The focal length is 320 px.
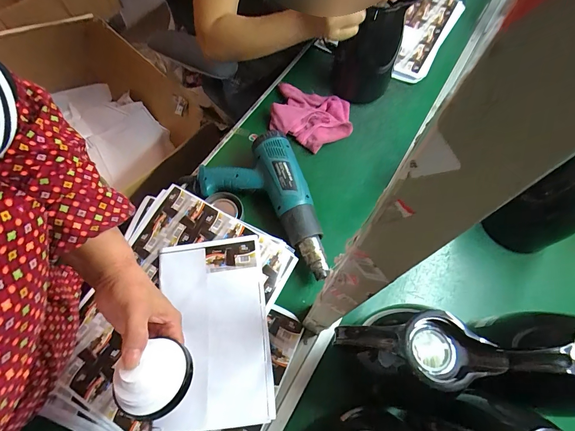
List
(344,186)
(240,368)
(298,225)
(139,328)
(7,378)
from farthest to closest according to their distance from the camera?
(344,186) > (298,225) > (240,368) > (139,328) > (7,378)

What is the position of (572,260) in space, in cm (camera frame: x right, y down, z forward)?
(53.4, 8.4, 60.6)

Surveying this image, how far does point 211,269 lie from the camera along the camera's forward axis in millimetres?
506

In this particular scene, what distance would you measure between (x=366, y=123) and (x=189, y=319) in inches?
21.06

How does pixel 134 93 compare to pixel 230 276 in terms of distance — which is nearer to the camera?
pixel 230 276

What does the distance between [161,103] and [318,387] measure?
1121 mm

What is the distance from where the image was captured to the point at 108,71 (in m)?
1.259

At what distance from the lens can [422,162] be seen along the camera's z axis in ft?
0.327

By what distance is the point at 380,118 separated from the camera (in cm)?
70.6

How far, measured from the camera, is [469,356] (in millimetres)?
340

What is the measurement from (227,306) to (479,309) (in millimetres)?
426

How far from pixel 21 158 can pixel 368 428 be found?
481 mm

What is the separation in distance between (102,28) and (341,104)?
99.2 centimetres

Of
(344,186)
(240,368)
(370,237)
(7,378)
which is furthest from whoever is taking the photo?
(344,186)

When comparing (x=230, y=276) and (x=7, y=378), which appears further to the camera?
(x=230, y=276)

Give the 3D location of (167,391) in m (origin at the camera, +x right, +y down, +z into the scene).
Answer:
(-0.117, 0.171, 0.315)

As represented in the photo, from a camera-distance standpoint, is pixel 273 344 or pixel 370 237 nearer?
pixel 370 237

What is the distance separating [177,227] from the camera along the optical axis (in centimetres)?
53.7

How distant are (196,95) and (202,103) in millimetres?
33

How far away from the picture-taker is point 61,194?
34.3 centimetres

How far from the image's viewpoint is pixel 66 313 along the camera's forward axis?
0.438 metres

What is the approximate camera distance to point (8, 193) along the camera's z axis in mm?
233

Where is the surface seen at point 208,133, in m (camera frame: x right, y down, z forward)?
(-0.299, -0.313, 1.231)
